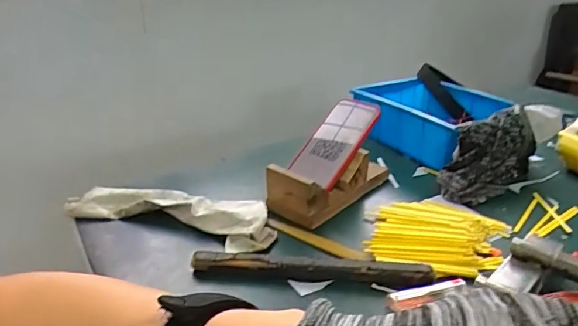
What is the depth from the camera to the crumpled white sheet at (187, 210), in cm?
63.0
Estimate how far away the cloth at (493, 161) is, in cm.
71.4
